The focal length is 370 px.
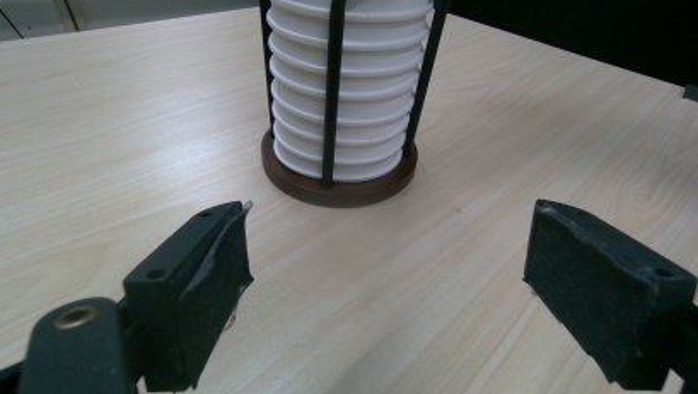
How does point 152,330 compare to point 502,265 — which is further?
point 502,265

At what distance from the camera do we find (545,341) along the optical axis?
0.167m

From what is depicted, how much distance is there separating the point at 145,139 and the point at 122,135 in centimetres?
1.8

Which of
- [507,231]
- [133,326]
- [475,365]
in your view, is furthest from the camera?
[507,231]

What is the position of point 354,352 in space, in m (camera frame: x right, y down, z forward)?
(0.002, 0.066, 0.158)

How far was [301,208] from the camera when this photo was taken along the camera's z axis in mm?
222

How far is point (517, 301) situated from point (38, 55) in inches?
18.39

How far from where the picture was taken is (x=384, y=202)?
9.16 inches

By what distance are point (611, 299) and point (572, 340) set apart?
12.2cm

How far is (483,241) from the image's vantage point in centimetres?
21.2

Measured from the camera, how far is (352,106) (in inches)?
7.52

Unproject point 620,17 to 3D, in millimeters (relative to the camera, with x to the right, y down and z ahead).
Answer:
(392, -259, 529)

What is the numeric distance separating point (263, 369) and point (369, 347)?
0.045 meters

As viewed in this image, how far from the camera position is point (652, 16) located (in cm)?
50.4

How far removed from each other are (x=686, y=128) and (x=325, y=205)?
0.362 meters

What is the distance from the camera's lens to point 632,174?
0.278 metres

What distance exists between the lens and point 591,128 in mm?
328

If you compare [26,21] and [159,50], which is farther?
[26,21]

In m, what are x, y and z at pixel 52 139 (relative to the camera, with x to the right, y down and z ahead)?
(-0.208, -0.041, 0.259)

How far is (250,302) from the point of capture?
0.172m

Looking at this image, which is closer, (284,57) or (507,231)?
(284,57)

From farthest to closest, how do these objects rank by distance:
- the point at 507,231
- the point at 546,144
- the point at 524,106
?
the point at 524,106
the point at 546,144
the point at 507,231

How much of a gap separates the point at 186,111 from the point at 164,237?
0.139 m
